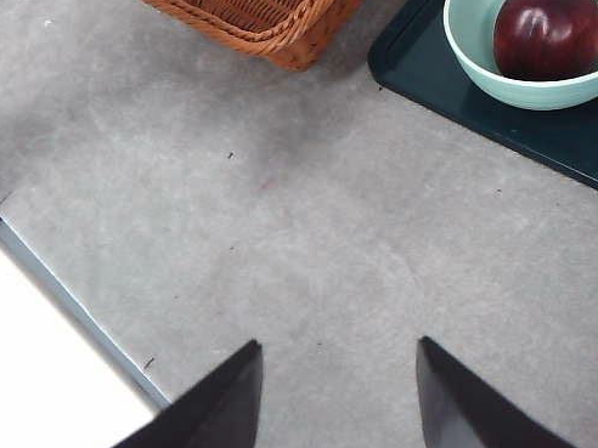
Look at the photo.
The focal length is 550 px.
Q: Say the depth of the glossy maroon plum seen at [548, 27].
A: 29.6cm.
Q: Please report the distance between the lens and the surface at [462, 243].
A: 32.3cm.
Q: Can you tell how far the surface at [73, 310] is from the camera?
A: 41.3cm.
